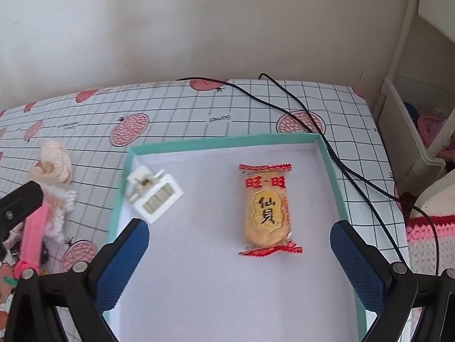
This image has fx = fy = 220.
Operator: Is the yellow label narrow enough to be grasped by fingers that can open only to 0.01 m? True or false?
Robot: false
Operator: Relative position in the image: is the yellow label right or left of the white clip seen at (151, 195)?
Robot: right
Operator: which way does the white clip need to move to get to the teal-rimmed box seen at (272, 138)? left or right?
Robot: right
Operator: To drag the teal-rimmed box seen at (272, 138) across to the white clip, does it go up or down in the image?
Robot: down
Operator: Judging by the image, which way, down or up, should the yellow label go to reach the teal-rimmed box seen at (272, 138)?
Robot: up
